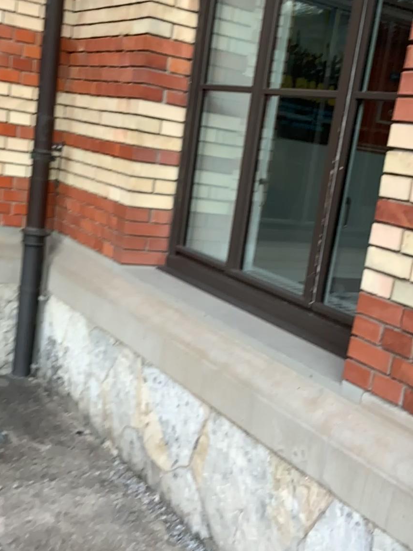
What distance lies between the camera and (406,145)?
216cm

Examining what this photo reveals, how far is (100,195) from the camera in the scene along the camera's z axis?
4136 mm

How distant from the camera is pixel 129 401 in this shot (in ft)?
11.5

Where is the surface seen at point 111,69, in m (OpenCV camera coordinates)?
(-0.49, -1.05, 4.03)

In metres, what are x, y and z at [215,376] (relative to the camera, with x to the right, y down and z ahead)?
(0.03, 0.38, 2.85)

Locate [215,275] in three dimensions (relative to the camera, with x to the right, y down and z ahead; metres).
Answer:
(0.04, 0.00, 3.52)

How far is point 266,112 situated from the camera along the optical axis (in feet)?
10.6

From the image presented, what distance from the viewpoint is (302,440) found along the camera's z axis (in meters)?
2.37

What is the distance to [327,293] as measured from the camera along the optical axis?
2.90m

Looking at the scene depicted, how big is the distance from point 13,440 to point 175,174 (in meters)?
1.47

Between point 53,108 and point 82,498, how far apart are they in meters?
2.26

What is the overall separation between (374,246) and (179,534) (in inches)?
54.8

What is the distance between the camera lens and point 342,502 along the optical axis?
2203 millimetres

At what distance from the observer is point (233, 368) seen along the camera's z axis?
2.77m

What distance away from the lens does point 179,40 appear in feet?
11.9
